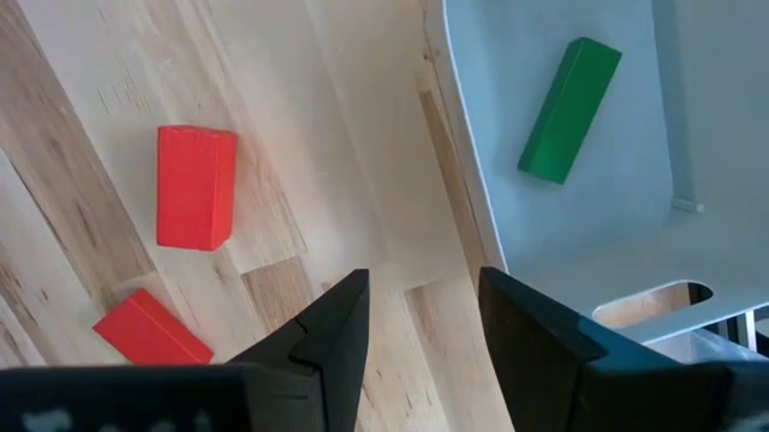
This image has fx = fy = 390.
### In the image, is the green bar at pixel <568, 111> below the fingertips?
No.

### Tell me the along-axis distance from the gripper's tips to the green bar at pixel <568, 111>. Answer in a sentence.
The gripper's remaining advance to be level with the green bar at pixel <568, 111> is 12.4 cm.

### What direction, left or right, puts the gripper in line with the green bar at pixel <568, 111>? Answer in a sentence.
From the hand's current position, the green bar at pixel <568, 111> is to the right.

